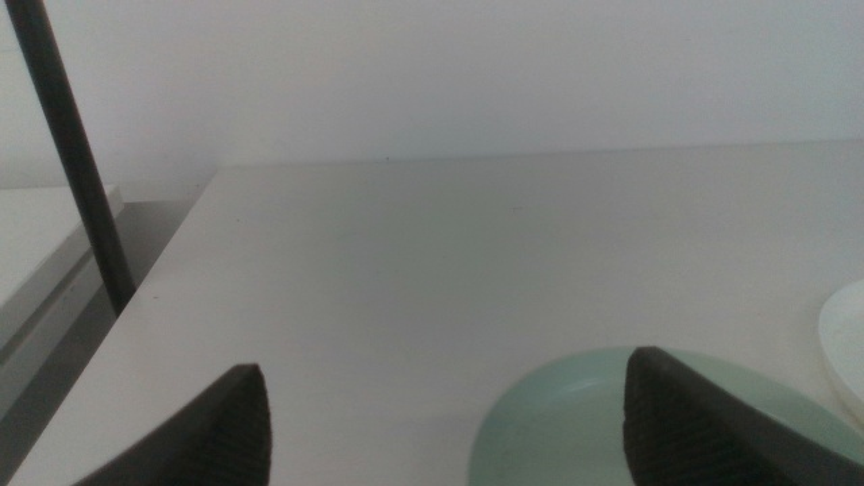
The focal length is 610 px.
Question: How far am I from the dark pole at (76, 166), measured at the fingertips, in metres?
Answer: Something like 0.349 metres.

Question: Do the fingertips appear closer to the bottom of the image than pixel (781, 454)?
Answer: No.

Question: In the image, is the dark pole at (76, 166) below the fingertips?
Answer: No.

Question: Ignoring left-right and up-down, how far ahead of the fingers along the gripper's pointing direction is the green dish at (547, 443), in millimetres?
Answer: Around 150 millimetres to go.

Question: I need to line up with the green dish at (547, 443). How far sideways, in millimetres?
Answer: Should be 54 millimetres to the right.

